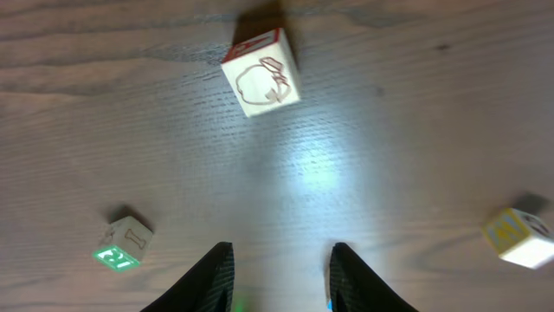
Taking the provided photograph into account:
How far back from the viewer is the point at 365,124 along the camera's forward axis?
180 mm

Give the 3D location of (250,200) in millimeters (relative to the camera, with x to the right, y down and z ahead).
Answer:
(-23, 36, 226)

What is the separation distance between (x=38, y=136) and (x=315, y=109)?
0.633 feet

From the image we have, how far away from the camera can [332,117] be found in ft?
0.585

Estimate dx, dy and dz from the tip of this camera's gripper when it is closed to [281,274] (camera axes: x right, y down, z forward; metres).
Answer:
(0.004, 0.088, 0.195)

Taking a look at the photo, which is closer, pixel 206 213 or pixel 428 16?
pixel 428 16

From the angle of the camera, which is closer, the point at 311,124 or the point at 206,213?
the point at 311,124

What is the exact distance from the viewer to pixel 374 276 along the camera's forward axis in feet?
0.226

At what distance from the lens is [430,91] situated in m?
0.165

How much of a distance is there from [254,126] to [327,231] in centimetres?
12.1

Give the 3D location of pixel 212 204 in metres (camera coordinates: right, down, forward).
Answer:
(-0.055, 0.039, 0.230)

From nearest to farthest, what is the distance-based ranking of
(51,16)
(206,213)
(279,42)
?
(279,42), (51,16), (206,213)

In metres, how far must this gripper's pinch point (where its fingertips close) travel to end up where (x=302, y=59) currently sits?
0.108

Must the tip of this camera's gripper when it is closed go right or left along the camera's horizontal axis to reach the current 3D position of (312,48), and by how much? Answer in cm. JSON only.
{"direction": "right", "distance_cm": 1.9}

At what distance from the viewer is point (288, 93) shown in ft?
0.450

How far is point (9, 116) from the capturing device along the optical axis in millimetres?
186

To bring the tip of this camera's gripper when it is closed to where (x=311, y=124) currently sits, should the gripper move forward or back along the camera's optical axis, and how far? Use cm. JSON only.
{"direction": "forward", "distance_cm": 8.7}

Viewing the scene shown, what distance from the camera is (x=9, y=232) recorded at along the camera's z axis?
0.264 m

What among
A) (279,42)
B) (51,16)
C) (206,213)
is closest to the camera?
(279,42)

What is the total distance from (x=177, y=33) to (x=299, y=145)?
99mm

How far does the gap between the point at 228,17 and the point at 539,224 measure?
265 millimetres

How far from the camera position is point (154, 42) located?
15.4 centimetres

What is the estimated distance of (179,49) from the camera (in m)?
0.156

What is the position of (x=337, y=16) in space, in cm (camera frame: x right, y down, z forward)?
(3.0, -7.1, 14.3)

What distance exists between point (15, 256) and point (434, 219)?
0.410m

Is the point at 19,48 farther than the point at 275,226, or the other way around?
the point at 275,226

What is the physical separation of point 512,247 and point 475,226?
31 millimetres
